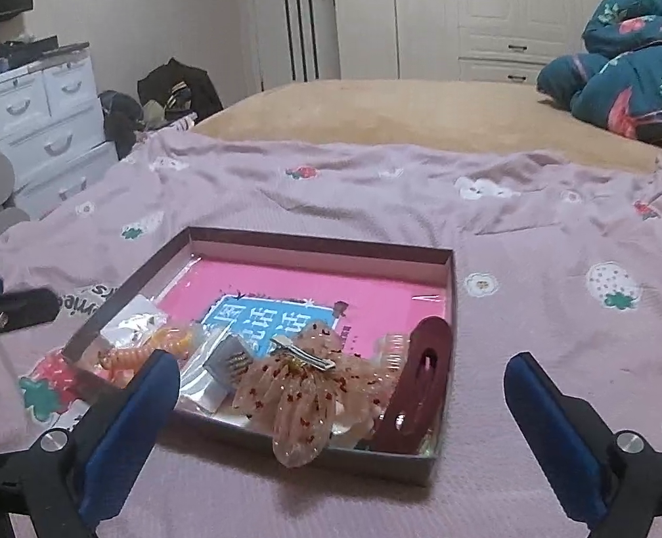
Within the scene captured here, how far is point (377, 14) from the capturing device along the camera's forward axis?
2.224 meters

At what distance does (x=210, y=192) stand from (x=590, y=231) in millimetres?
543

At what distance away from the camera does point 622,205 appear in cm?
46.3

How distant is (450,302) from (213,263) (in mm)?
267

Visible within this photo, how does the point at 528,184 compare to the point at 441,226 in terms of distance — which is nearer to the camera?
the point at 441,226

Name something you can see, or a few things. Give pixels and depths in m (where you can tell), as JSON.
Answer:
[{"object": "orange spiral hair tie", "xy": [129, 358]}, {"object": "shallow cardboard box", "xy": [320, 244], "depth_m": 0.417}, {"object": "sheer spotted bow clip", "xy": [307, 391], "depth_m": 0.223}, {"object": "dark red hair clip", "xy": [421, 372], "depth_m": 0.260}]

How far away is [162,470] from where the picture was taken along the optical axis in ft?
0.770

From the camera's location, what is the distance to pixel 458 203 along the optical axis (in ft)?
1.673

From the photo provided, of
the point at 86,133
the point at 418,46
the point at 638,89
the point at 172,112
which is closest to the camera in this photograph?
the point at 638,89

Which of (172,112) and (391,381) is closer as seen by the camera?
(391,381)

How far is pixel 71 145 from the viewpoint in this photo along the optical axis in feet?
4.219

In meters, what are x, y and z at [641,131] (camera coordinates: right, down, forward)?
(0.838, -0.357, 0.802)

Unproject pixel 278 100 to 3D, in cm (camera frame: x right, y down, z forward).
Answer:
(-18.7, -58.3, 130.5)

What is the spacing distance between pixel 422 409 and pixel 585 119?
3.754 feet

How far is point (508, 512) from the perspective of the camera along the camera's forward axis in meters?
0.193

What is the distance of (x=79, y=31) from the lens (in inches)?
57.82

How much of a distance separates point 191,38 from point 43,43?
4.866ft

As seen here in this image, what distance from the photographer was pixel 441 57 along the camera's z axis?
7.499 feet
